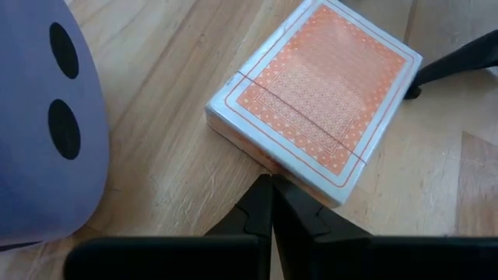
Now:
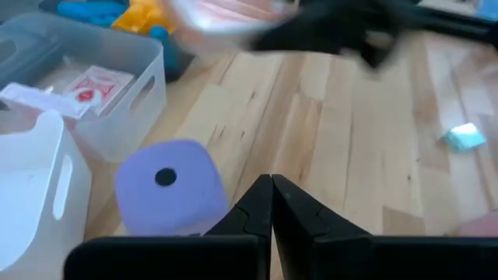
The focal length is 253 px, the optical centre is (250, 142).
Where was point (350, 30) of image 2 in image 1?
moved
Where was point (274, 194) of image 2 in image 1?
on the gripper
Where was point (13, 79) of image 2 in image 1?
out of view
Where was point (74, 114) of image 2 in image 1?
out of view
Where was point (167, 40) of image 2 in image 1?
out of view
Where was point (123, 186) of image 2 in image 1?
out of view
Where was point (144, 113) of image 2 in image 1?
out of view
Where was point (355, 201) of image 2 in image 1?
[413, 119]
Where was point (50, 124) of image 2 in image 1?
out of view
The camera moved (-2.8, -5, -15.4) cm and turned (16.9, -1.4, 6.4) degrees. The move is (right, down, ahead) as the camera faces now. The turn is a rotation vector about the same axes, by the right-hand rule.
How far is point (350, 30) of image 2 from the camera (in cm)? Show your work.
Match in image 1: it moved, so can't triangulate
Depth by eye ≈ 18.1 cm
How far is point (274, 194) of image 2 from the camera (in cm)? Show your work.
Match in image 1: it moves with the camera, so can't triangulate
Depth by eye ≈ 8.6 cm
